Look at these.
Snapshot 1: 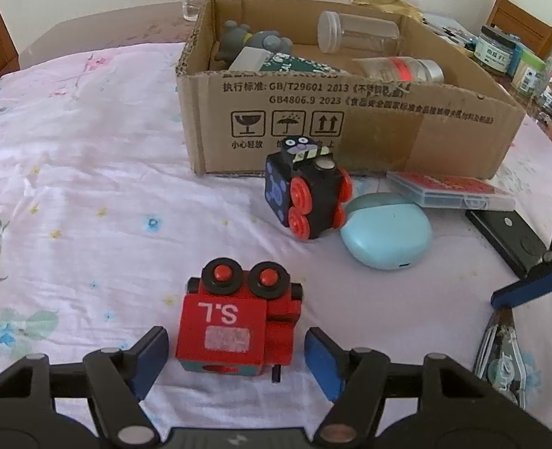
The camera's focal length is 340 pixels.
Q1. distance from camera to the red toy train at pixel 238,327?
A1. ~13.1 centimeters

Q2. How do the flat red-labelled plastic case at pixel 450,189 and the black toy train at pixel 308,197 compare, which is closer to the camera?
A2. the black toy train

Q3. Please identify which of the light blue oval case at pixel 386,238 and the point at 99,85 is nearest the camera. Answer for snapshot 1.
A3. the light blue oval case at pixel 386,238

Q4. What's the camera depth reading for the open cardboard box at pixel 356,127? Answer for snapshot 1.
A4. ~20.6 centimeters

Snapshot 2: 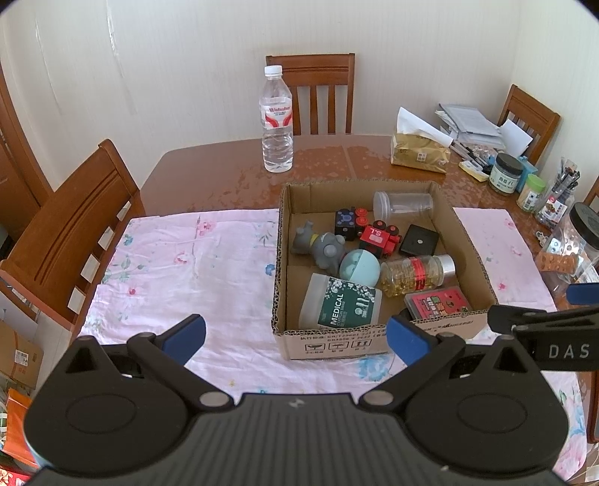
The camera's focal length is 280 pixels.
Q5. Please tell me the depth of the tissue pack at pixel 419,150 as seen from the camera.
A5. ~52.1 centimeters

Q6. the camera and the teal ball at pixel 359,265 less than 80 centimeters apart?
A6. yes

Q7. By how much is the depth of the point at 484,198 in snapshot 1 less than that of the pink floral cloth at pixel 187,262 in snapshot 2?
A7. 20.6 centimeters

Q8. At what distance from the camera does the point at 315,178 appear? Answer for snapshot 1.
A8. ~16.5 centimeters

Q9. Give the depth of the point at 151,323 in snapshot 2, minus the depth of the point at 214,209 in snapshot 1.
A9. 12.6 centimeters

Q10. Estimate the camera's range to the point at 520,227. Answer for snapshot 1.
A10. ~21.8 centimeters

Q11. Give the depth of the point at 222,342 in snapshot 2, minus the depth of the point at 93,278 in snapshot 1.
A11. 15.0 centimeters

